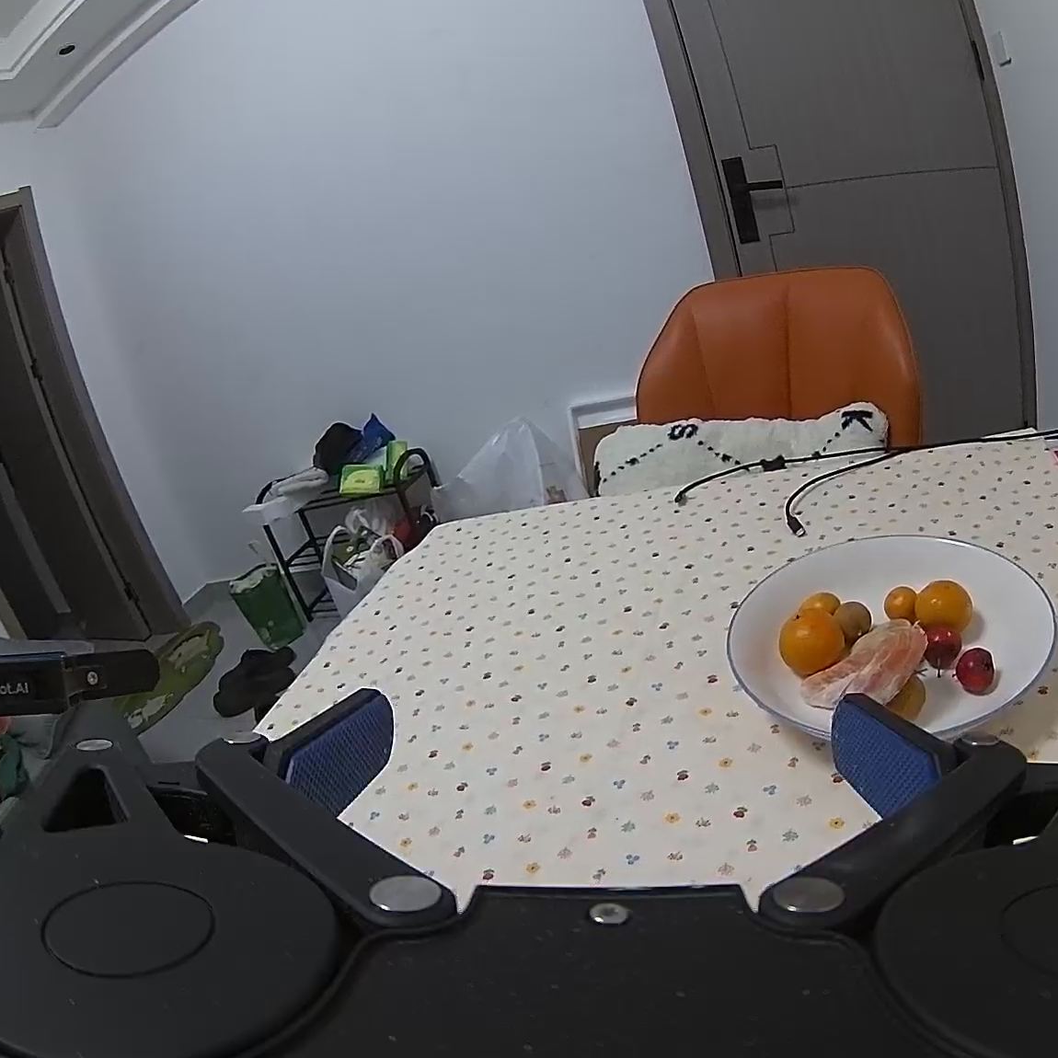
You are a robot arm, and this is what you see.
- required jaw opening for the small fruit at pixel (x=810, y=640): 40 millimetres.
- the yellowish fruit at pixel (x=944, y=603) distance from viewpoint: 394 millimetres.
